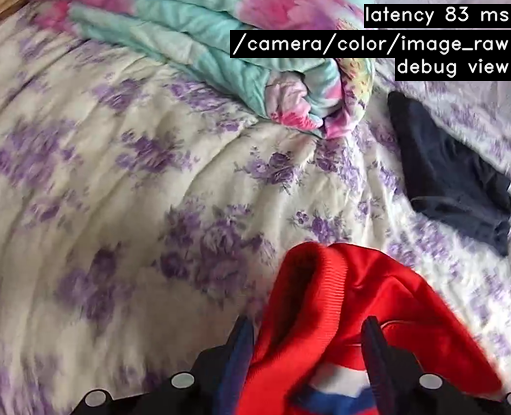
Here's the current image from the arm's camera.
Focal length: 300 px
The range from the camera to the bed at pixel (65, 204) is 16 cm.
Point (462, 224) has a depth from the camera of 34 cm.
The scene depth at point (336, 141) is 29 cm.
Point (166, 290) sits 16 cm from the camera.
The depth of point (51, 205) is 16 cm.
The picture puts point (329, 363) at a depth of 13 cm.
